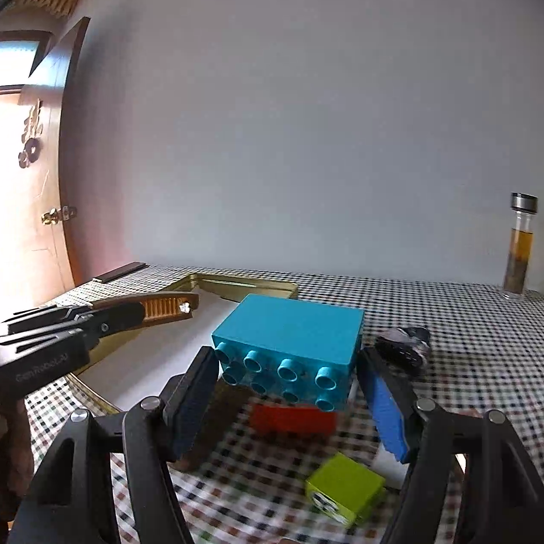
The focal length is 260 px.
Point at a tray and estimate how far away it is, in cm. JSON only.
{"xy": [258, 285], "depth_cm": 40.8}
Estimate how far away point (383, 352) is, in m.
0.275
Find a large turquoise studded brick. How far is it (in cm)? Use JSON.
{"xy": [296, 334], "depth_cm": 10.7}
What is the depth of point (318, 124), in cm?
47.4
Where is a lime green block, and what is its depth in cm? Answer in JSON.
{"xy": [346, 489], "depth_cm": 11.3}
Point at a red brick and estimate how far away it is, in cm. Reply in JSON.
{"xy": [292, 418], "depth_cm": 17.0}
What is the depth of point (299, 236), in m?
0.571
